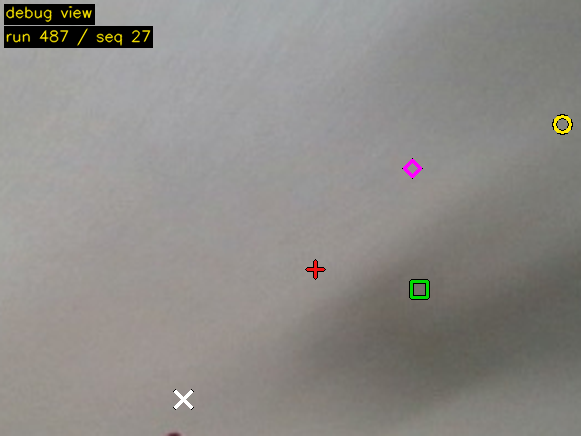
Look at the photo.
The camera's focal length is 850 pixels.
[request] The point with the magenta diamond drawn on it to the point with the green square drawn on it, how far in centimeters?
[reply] 3.3 cm
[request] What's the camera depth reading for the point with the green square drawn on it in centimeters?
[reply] 22.7 cm
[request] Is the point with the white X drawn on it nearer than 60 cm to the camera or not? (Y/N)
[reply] Y
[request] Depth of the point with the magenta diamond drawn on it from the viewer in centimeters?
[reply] 21.8 cm
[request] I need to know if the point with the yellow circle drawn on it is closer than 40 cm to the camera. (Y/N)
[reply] Y
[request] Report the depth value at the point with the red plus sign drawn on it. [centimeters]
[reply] 23.2 cm
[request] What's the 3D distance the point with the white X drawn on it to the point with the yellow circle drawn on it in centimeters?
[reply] 13.0 cm
